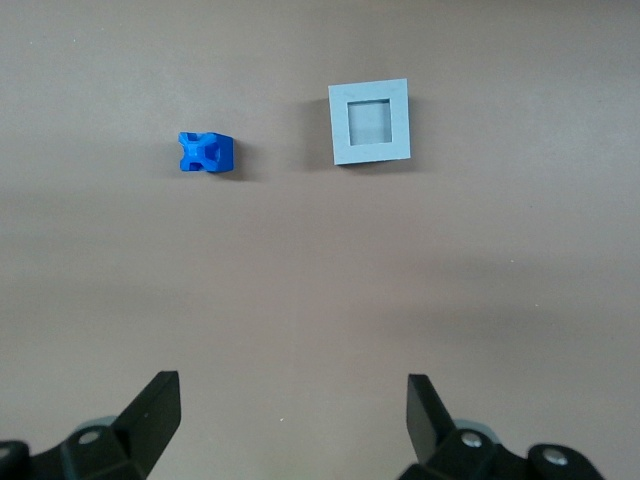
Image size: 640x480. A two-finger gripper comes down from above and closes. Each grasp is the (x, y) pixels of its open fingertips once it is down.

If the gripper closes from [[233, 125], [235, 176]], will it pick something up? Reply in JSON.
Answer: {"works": false, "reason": "misses"}

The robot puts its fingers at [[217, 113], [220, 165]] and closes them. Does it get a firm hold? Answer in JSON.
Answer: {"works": false, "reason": "finger_hits_object"}

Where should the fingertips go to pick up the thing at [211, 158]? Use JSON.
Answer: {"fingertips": [[169, 152], [239, 150]]}

